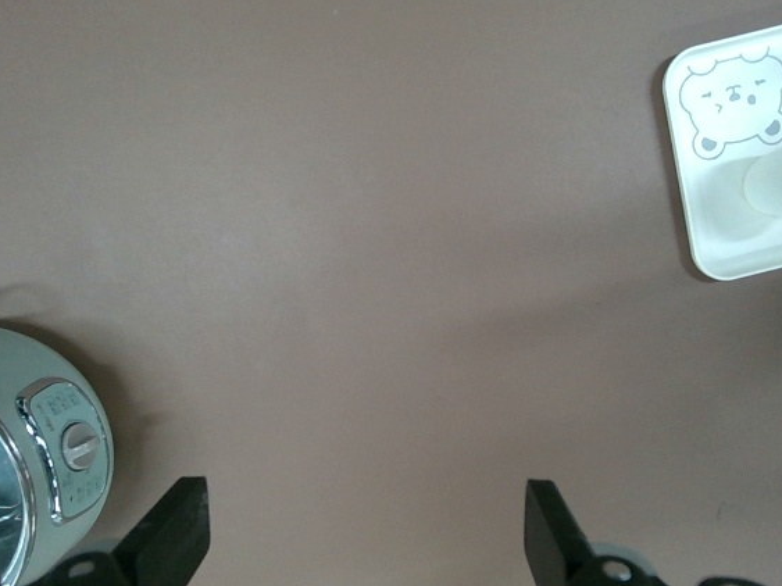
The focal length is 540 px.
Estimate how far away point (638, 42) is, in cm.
50.1
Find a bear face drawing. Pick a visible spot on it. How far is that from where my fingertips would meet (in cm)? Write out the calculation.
Where the fingertips would meet: at (366, 508), depth ≈ 16.4 cm
Bear face drawing: at (731, 100), depth ≈ 50.4 cm
Ahead = object depth - fingertip depth = 50.4 - 16.4 = 34.0 cm
Right of the fingertips ≈ 32.3 cm
Down from the fingertips ≈ -25.5 cm
Total distance = √(ahead² + right² + down²) = √(34.0² + 32.3² + (-25.5)²) = 53.4 cm
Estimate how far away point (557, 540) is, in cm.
11.8
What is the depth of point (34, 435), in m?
0.424
